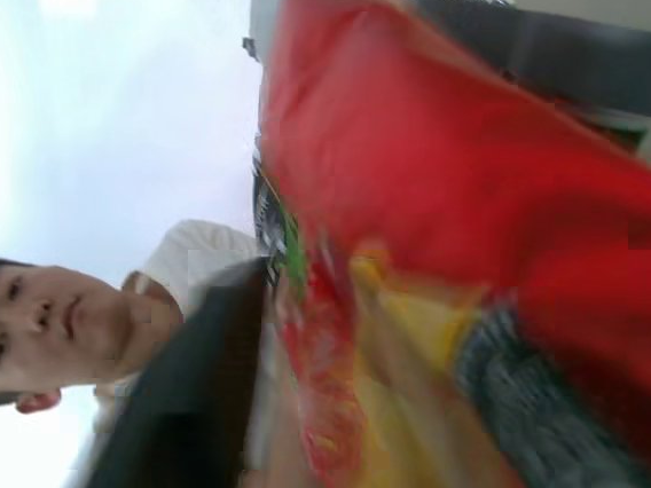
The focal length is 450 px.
1. How long would a straight line from pixel column 586, row 340 to pixel column 591, row 317 be? In millimeters, please. Just the number.
3
2. How long would a straight line from pixel column 582, row 261 to pixel column 519, row 298 be? In millimeters, please. Just the number.
10
3. How long would a straight line from pixel column 549, row 69 to pixel column 575, row 353 be? In millimeters, please. Just the number.
71
4. How far does the camera sit from pixel column 549, row 69? In millimeters, please. Just the number.
98
5. Quick one: depth of pixel column 582, row 261? In millimeters, please. Just the number.
61
